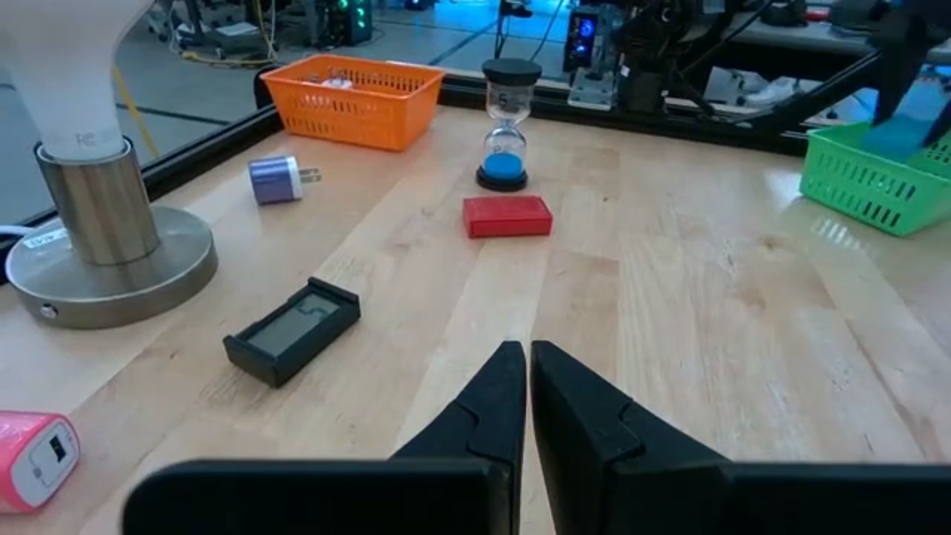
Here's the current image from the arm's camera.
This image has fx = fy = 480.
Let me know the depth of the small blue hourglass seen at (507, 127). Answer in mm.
Around 397 mm.
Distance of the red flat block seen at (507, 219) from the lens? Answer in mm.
Around 344 mm.
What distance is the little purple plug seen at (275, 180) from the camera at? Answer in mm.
Around 357 mm.
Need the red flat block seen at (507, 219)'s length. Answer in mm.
Around 64 mm.
